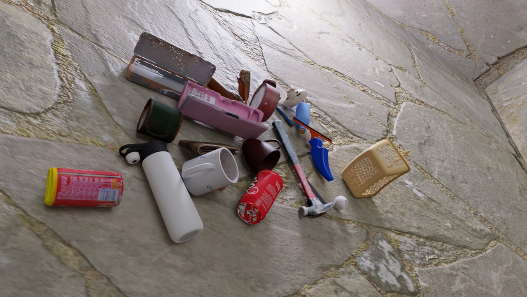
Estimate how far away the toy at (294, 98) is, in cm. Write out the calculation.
Edge pixels: (282, 104), (306, 92)
Real size ≈ 9.2 cm
Size in the image = √((306 − 282)² + (104 − 92)²) = 27 px
Focal length ≈ 380 px
Distance from the camera = focal length × real size / size in the image = 380 × 9.2 / 27 = 129.5 cm
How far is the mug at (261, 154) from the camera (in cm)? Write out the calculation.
Edge pixels: (243, 154), (280, 154)
Real size ≈ 10.1 cm
Size in the image = 280 − 243 = 37 px
Distance from the camera = focal length × real size / size in the image = 380 × 10.1 / 37 = 103.7 cm
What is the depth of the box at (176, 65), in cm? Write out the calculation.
Edge pixels: (133, 49), (208, 84)
Real size ≈ 21.7 cm
Size in the image = √((208 − 133)² + (84 − 49)²) = 83 px
Distance from the camera = focal length × real size / size in the image = 380 × 21.7 / 83 = 99.3 cm
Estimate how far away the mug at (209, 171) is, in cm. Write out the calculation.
Edge pixels: (183, 183), (236, 162)
Real size ≈ 12.4 cm
Size in the image = √((236 − 183)² + (183 − 162)²) = 57 px
Distance from the camera = focal length × real size / size in the image = 380 × 12.4 / 57 = 82.7 cm
